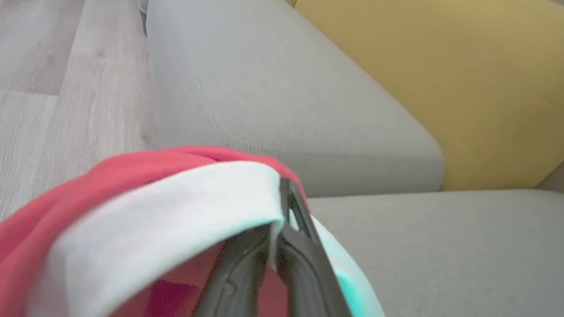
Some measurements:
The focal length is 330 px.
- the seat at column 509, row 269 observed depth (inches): 17.7
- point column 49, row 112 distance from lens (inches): 36.5
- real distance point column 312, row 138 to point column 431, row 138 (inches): 14.2
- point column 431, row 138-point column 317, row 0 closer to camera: point column 431, row 138
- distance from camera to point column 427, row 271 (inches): 15.7
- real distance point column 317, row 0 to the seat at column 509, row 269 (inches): 49.4
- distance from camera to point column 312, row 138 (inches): 22.8
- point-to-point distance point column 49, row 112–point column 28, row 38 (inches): 19.9
